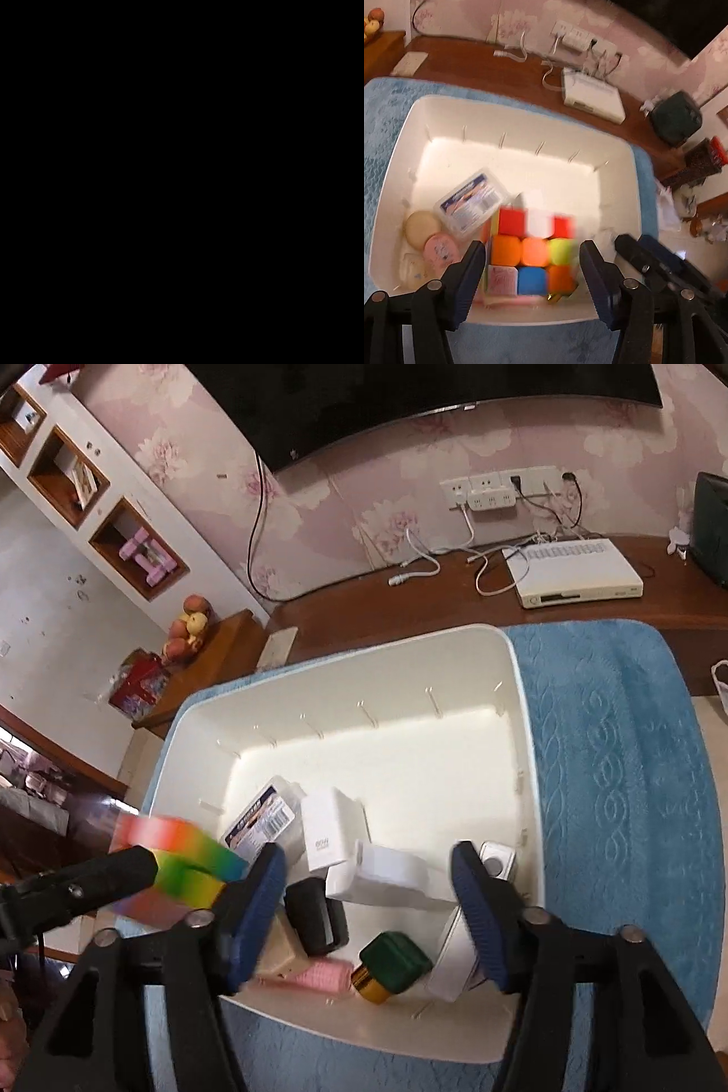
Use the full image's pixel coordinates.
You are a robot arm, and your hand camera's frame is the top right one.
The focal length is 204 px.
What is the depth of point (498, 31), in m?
0.76
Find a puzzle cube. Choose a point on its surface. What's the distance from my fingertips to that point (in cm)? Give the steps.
Where the fingertips would meet: at (530, 246), depth ~ 13.1 cm
Puzzle cube: at (530, 256), depth ~ 20.3 cm
Forward = object depth - fingertip depth = 20.3 - 13.1 = 7.2 cm
Right of the fingertips ~ 0.0 cm
Down from the fingertips ~ 3.0 cm
Distance = sqrt(forward**2 + right**2 + down**2) = sqrt(7.2**2 + 0.0**2 + 3.0**2) = 7.8 cm
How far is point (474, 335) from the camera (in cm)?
21.3
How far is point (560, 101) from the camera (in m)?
0.81
